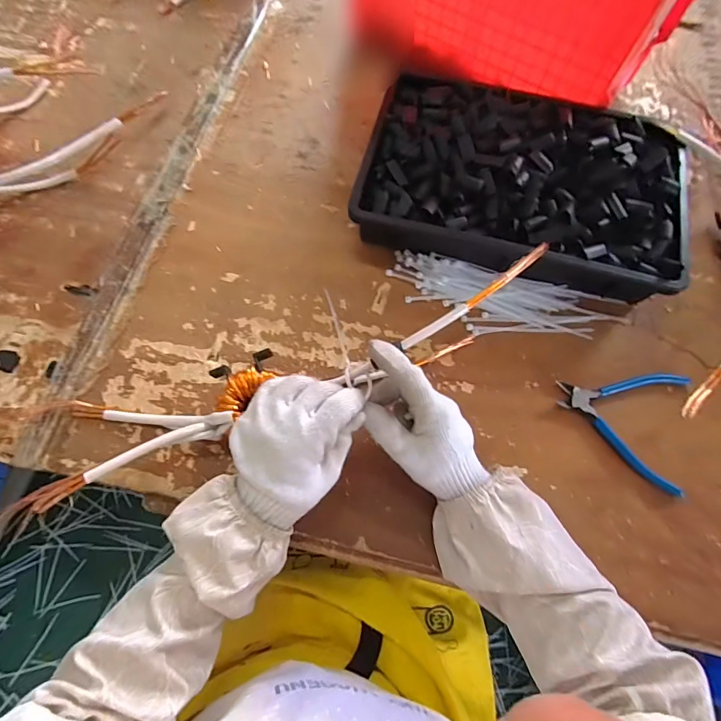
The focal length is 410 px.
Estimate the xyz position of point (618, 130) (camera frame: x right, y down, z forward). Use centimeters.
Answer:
(30.7, -27.4, 48.9)

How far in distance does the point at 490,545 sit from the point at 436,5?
63.0 centimetres

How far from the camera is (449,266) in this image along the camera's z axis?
0.481 m

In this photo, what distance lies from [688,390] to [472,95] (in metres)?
0.428

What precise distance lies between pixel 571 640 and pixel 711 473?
243 mm

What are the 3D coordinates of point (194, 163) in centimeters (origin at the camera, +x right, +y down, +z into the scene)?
(-21.8, -25.8, 53.8)

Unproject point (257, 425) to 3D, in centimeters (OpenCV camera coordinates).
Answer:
(-8.0, 5.1, 32.0)

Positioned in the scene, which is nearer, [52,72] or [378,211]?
[378,211]

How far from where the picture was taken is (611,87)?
50.4 cm

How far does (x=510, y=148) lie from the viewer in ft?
1.579

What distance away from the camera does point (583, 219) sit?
45.8 cm

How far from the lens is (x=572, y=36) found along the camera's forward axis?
1.546 feet

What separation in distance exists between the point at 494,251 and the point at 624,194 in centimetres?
16.4

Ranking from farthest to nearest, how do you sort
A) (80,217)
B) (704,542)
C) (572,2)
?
(80,217) → (572,2) → (704,542)

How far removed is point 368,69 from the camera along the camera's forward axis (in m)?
0.592

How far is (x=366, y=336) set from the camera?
0.465 metres

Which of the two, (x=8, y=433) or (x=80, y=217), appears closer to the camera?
(x=8, y=433)

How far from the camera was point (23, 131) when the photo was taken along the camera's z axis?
0.554m

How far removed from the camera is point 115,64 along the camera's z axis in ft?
1.961

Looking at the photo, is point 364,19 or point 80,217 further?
point 364,19

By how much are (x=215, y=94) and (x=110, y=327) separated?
37.3 cm

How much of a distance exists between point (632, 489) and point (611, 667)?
172 millimetres

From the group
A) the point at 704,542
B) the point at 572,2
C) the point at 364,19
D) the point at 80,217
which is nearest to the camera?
the point at 704,542
